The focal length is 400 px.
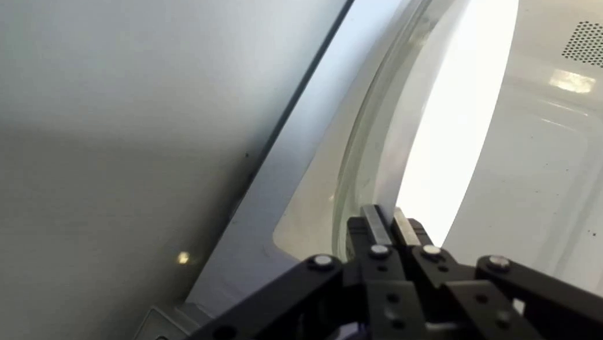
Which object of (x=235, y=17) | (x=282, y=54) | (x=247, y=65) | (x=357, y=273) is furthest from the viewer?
(x=282, y=54)

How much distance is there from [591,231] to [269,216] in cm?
34.2

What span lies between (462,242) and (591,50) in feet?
0.744

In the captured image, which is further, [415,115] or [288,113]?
[288,113]

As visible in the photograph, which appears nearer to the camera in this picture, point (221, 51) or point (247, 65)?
point (221, 51)

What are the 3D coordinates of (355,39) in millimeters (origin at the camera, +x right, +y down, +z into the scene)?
(33, -80, 246)

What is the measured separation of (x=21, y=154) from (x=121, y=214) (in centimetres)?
5.5

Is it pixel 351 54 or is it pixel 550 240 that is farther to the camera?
pixel 550 240

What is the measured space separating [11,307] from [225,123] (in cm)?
12.3

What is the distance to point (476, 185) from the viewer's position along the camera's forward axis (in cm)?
45.8

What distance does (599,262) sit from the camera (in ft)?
1.169

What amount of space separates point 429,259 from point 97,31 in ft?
0.438

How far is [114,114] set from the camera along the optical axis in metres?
0.155

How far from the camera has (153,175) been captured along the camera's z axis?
0.186 meters

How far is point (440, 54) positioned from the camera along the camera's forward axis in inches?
6.46

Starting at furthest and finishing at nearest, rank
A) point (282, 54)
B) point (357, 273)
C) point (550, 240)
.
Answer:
1. point (550, 240)
2. point (282, 54)
3. point (357, 273)

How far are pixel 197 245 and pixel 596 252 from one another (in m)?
0.362

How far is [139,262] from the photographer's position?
201mm

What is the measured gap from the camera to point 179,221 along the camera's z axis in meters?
0.217

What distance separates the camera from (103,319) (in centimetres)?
19.7

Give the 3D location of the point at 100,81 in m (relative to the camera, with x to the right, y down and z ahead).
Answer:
(-0.072, -0.032, 0.145)

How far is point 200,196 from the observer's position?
0.224m

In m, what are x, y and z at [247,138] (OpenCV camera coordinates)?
(-0.033, -0.019, 0.239)
